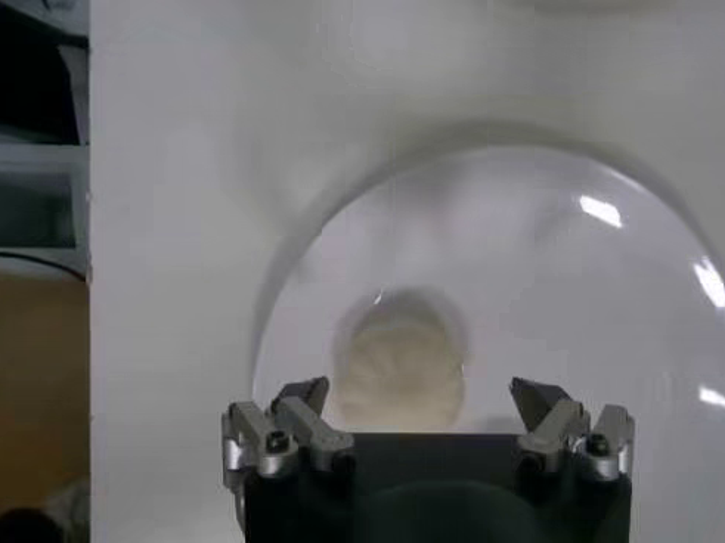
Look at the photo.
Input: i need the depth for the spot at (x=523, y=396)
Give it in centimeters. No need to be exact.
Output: 20 centimetres.
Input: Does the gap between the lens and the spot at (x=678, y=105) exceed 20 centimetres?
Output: Yes.
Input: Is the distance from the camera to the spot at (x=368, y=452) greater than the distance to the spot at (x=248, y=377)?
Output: No.
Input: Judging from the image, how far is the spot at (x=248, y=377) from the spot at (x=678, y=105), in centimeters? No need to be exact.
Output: 34 centimetres.
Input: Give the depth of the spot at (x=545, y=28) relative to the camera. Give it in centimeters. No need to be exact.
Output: 31 centimetres.
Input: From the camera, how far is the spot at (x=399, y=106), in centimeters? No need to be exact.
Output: 31 centimetres.
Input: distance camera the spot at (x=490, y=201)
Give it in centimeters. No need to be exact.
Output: 30 centimetres.
